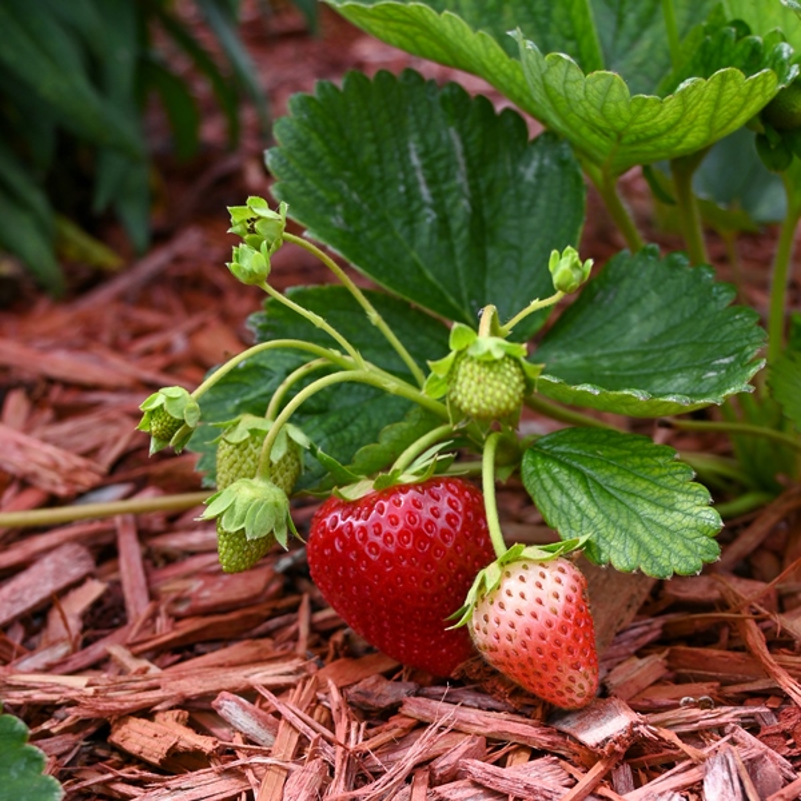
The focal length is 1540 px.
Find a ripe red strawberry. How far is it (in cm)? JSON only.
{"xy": [403, 566], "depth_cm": 30.8}
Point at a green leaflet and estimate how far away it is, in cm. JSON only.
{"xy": [429, 191], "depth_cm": 37.6}
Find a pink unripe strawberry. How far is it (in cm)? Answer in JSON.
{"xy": [540, 630], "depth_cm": 29.4}
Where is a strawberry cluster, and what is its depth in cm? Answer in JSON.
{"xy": [405, 506], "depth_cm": 30.9}
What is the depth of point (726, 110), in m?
0.319
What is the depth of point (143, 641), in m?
0.363
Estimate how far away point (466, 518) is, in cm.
31.3
